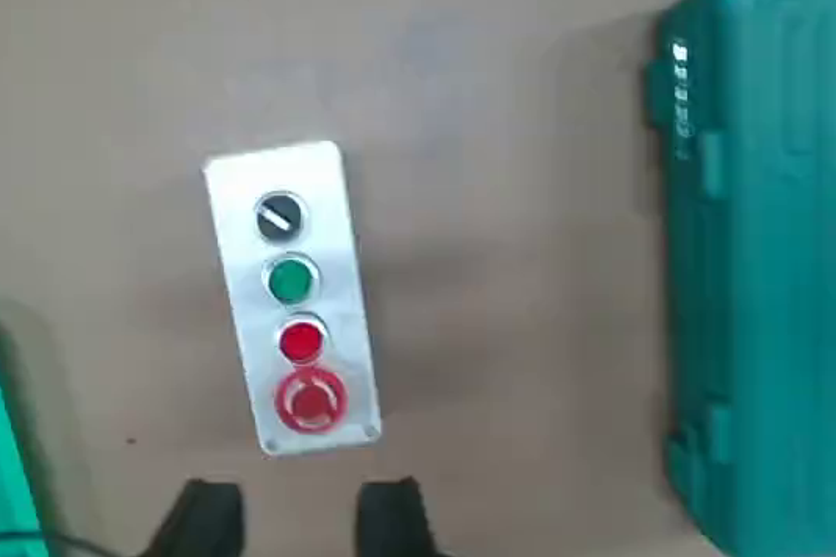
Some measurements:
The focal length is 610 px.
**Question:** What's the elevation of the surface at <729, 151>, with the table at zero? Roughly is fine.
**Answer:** 7 centimetres

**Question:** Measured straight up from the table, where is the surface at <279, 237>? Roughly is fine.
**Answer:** 8 centimetres

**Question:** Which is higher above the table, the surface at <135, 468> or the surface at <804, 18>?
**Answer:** the surface at <804, 18>

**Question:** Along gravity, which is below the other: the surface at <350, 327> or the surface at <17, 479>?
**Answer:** the surface at <17, 479>

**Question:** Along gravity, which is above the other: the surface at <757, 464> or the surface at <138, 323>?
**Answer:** the surface at <757, 464>

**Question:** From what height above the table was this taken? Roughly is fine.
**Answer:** 39 centimetres

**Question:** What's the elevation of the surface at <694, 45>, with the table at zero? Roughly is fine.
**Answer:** 5 centimetres

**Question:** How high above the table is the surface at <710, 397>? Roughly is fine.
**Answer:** 5 centimetres

